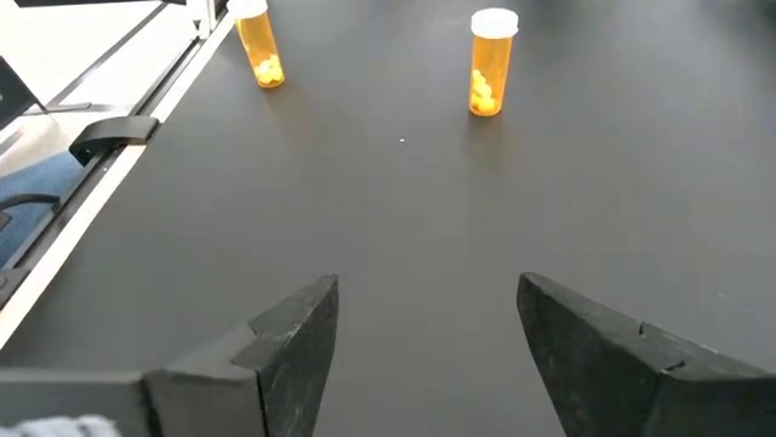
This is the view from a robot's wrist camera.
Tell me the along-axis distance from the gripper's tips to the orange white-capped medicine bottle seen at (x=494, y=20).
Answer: That'd be 0.162 m.
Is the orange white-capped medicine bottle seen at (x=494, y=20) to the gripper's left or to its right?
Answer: Right.
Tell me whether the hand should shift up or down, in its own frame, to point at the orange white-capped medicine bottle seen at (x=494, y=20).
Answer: Shift up.
